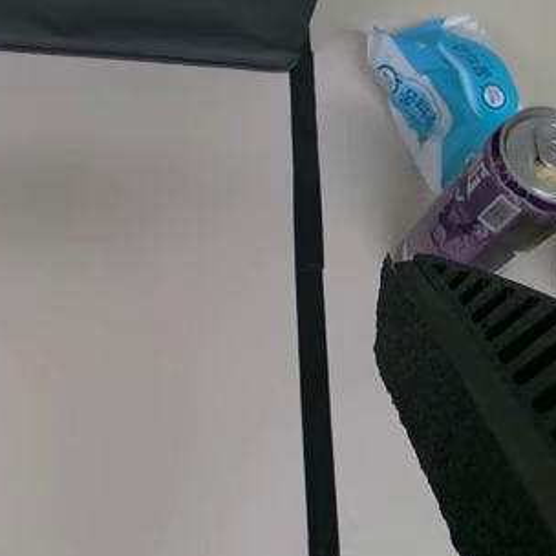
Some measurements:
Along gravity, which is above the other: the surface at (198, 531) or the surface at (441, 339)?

surface at (441, 339)

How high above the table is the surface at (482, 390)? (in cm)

35.0

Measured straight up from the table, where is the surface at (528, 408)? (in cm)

35.3

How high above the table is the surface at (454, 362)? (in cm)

34.6

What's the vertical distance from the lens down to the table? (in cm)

42.8

